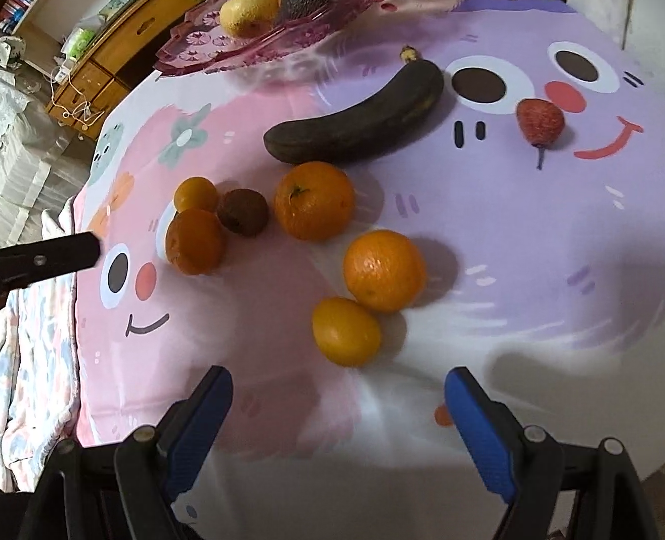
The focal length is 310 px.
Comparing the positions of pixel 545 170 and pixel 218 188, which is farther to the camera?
pixel 218 188

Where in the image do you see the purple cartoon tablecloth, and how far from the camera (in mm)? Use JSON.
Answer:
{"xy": [590, 266], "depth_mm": 124}

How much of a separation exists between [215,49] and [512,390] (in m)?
0.40

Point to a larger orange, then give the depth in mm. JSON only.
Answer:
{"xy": [384, 270], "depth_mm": 132}

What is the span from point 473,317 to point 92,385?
14.51 inches

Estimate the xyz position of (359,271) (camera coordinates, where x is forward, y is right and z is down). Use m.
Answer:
(0.138, 0.012, 0.001)

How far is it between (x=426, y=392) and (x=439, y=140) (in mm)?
148

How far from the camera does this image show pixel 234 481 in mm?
167

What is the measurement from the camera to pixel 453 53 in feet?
0.61

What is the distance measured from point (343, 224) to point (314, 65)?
0.17 metres

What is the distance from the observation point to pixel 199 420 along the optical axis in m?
0.08

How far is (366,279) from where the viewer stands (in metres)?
0.14

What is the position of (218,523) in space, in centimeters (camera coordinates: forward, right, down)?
(16.3, -8.8, 18.9)

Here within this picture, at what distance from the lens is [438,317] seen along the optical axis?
15.0 centimetres

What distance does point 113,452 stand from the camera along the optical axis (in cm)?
6.1

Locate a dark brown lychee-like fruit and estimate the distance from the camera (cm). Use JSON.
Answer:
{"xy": [242, 212], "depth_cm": 18.3}

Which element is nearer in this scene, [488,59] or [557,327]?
[557,327]

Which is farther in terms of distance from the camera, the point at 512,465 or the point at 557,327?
the point at 557,327

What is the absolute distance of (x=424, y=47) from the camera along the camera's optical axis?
0.644 feet

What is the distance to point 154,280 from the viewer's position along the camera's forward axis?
0.23 m
